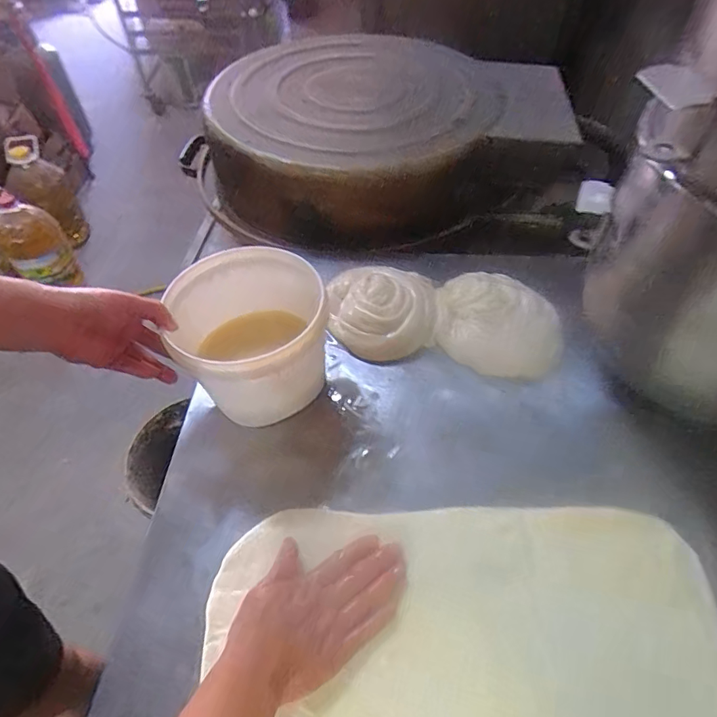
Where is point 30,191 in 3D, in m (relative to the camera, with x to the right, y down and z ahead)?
(-1.254, -0.639, 1.826)

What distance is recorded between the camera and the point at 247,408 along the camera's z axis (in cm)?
59.6

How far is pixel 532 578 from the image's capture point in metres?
0.493

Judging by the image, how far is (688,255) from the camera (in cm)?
48.9

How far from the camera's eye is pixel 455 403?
25.11 inches

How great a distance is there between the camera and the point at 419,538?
1.694ft

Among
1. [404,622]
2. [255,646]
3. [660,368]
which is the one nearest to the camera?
[255,646]

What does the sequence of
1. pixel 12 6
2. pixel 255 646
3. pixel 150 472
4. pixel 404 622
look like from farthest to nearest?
pixel 12 6 → pixel 150 472 → pixel 404 622 → pixel 255 646

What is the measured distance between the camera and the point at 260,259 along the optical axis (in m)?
0.602

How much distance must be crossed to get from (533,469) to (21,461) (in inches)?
62.06

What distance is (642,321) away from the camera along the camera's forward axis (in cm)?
57.3

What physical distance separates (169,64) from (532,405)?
2.594 meters

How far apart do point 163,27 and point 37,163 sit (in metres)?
0.978

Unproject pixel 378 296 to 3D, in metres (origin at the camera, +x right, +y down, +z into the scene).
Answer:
(0.029, -0.090, 0.692)

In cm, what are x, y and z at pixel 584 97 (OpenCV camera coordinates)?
(33.0, -38.1, 69.7)

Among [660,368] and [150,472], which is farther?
[150,472]

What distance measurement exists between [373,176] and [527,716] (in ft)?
2.368

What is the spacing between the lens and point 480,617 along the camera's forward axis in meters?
0.475

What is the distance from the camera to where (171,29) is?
2.196m

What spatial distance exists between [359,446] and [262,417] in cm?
12.9

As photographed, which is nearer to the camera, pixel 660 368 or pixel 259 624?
pixel 259 624

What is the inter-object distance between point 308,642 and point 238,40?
2547 millimetres
